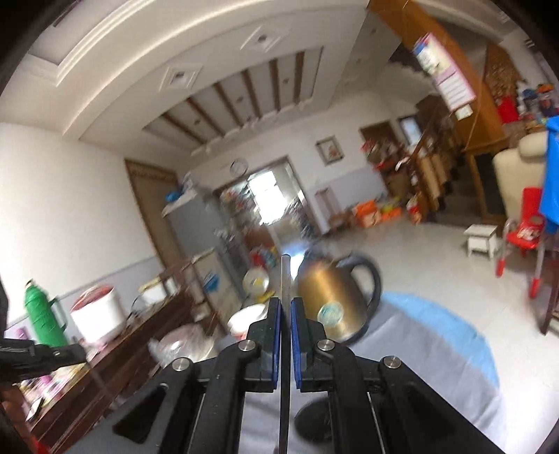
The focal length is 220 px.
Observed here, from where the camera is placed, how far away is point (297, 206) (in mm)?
4714

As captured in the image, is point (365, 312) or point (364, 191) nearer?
point (365, 312)

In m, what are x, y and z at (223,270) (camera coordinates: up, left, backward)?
(-0.300, 0.747, -2.651)

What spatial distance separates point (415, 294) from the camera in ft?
4.47

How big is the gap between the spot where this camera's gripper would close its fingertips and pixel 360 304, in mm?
383

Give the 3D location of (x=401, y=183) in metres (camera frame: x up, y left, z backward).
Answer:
(1.323, -2.497, -3.886)

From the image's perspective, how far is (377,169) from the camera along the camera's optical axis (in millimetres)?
4329

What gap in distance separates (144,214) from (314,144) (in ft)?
11.93

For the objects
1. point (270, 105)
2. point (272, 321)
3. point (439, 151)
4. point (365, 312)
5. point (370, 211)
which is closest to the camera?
point (272, 321)

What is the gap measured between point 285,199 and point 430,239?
324.3 cm

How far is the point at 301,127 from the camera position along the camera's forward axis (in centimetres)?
420.6

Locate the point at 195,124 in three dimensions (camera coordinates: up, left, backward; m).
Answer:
(1.907, 1.362, -2.769)

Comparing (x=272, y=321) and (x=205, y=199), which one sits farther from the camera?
(x=205, y=199)

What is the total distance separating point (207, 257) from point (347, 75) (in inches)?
161.85

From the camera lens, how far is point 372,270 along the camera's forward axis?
464mm

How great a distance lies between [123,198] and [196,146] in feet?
6.59

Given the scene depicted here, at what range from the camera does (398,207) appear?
3.71m

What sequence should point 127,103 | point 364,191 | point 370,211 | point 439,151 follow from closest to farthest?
1. point 127,103
2. point 439,151
3. point 370,211
4. point 364,191

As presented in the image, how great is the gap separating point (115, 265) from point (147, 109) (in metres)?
1.74

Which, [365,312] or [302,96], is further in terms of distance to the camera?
[302,96]

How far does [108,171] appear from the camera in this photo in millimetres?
1791

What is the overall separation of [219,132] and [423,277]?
12.467ft

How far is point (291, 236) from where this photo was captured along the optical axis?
192.33 inches

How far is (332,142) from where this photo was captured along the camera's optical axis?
4.27 metres

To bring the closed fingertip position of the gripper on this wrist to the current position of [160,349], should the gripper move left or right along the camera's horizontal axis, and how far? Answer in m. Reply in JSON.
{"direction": "left", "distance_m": 0.339}

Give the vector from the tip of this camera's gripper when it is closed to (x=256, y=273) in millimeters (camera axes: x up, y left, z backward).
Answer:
(-304, 324, -2548)

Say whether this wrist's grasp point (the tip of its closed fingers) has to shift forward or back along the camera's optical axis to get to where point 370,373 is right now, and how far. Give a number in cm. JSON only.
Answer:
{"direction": "back", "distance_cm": 6.6}
